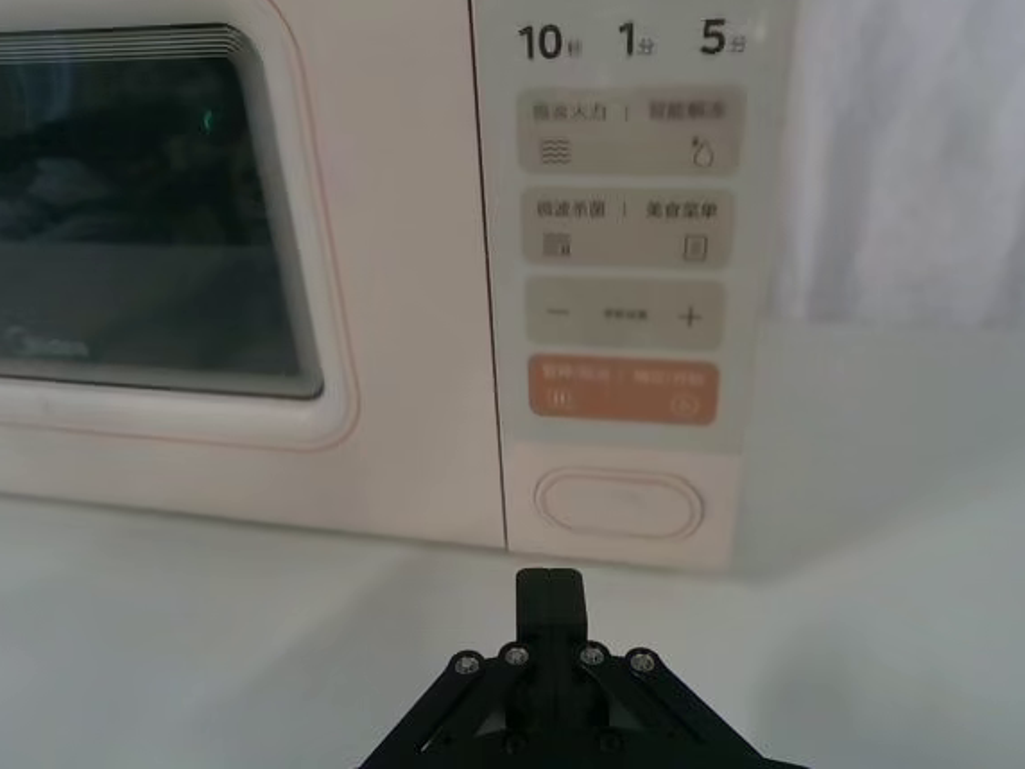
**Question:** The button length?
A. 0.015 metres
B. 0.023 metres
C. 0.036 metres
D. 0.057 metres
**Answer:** D.

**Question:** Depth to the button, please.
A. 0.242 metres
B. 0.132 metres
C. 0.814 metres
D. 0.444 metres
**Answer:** A.

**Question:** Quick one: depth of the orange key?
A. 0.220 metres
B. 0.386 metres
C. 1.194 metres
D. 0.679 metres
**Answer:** A.

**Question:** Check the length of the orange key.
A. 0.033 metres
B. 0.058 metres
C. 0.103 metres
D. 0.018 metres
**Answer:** B.

